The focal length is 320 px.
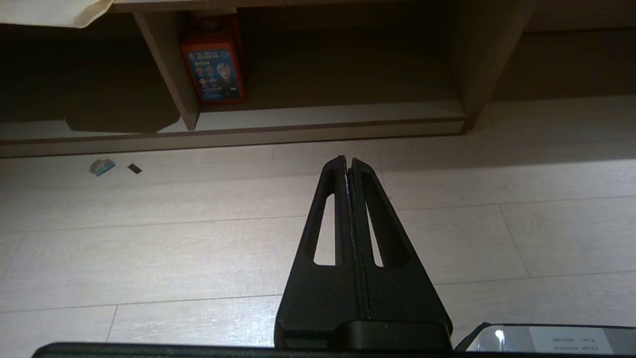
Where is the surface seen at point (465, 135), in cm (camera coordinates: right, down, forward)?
(44.6, -13.9, 97.9)

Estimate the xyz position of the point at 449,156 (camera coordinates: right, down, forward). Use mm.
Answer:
(379, -74, 935)

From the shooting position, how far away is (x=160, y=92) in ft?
3.234

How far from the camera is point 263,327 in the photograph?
671 mm

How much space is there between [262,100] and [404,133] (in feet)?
1.432

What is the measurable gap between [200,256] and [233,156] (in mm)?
308

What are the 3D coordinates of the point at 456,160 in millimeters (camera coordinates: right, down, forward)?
(395, -62, 925)

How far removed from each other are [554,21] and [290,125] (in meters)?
1.148

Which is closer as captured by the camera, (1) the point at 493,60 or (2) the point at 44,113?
(1) the point at 493,60

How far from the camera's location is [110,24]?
3.640 ft

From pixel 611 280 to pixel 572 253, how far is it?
0.087m

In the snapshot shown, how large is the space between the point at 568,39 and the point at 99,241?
5.658 ft

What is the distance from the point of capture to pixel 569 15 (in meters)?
1.226

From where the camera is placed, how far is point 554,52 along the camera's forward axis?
47.32 inches

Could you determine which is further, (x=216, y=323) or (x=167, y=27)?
(x=167, y=27)

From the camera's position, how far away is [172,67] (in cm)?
77.4

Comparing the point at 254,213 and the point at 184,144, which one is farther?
the point at 184,144

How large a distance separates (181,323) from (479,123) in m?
0.986

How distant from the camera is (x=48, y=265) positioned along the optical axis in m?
0.751

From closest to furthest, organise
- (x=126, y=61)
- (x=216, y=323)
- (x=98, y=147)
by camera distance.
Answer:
(x=216, y=323) < (x=98, y=147) < (x=126, y=61)

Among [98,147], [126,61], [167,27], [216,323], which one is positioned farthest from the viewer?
[126,61]

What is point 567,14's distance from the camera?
1.225 m

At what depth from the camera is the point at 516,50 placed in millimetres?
1195
